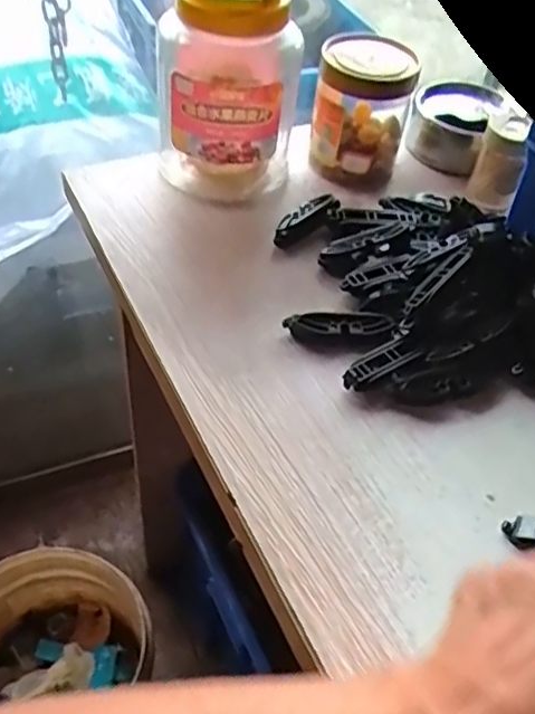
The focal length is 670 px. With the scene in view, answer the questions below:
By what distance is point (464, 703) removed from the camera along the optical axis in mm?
273

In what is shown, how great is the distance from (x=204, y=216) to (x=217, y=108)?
0.098 meters

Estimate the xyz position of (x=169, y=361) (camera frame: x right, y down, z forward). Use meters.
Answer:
(-0.068, 0.003, 0.466)

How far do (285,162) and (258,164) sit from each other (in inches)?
1.67

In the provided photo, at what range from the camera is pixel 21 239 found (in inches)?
40.41

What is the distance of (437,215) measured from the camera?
1.912 feet

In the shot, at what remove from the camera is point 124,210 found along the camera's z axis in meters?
0.583

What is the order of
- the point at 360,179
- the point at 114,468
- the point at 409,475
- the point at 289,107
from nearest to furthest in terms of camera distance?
the point at 409,475 → the point at 289,107 → the point at 360,179 → the point at 114,468

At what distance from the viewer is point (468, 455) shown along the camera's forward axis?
0.437 metres

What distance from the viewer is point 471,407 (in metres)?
0.460

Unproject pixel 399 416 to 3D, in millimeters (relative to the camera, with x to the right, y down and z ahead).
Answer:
(89, 40, 452)

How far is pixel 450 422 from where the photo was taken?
1.481ft

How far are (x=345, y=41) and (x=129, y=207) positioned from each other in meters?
0.234

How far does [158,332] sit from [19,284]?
0.692 metres

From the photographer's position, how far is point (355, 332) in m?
0.484

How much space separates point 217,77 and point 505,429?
0.376m

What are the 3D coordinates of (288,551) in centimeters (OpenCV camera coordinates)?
(1.2, 11.1, 38.2)

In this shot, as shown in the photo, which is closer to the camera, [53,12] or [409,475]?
[409,475]

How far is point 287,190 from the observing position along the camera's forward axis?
623 mm

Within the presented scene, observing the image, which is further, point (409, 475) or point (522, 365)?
point (522, 365)

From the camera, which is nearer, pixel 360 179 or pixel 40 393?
pixel 360 179

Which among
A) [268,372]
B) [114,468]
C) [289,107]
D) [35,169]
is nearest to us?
[268,372]
